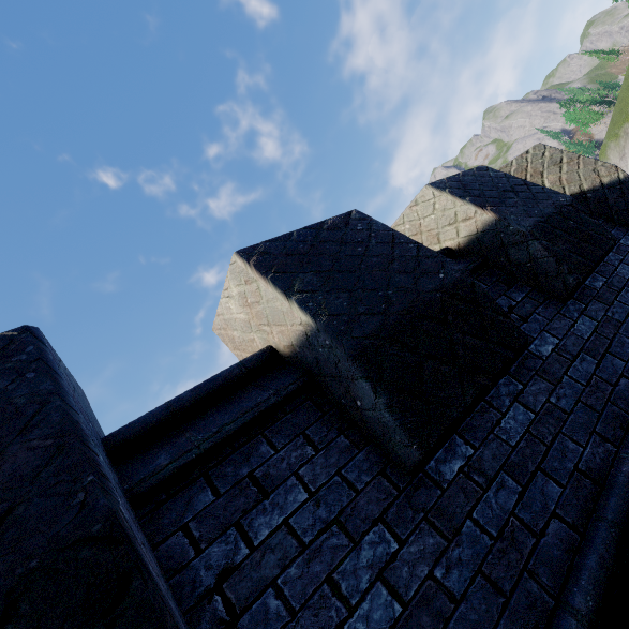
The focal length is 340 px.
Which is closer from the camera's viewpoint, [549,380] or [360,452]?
[360,452]

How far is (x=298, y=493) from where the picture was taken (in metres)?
1.82

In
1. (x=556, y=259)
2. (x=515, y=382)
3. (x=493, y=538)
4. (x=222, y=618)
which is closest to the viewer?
(x=222, y=618)

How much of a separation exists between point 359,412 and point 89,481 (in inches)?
52.2

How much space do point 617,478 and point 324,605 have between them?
182cm

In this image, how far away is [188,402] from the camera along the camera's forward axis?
2.15m

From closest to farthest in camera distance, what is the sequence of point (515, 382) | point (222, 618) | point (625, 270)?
point (222, 618) → point (515, 382) → point (625, 270)

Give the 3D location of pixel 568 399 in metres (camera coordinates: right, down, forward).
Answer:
(1.80, 0.60, 2.45)

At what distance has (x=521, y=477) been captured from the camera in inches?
78.8

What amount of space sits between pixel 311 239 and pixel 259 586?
2136 mm

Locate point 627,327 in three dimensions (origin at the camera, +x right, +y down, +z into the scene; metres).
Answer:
(2.85, 0.11, 3.12)

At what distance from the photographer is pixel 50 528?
1160mm

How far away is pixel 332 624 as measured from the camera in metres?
1.46

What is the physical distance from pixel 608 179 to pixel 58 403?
6841mm

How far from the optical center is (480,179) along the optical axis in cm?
408

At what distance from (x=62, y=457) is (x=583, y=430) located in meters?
2.91

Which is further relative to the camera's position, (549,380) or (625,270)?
(625,270)

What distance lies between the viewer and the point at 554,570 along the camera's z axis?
1682 mm

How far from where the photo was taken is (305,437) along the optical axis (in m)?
2.04

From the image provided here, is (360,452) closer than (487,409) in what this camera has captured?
Yes

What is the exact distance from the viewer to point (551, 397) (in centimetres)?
245

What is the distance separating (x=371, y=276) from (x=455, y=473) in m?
1.31

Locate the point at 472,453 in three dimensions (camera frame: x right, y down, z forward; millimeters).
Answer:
(945, 832, 2074)
